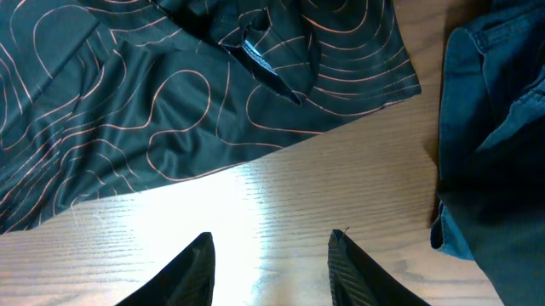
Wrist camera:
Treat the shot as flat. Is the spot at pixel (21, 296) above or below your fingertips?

In the shot, the spot at pixel (21, 296) is below the fingertips.

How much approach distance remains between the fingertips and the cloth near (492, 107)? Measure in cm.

For the fingertips to be even with the cloth near (492, 107), the arm must advance 14.8 centimeters.

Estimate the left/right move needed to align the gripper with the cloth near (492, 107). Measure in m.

Relative to the jaws, the side-to-side position of the cloth near (492, 107) is 0.181 meters to the right.

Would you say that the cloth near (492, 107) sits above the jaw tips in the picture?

Yes.

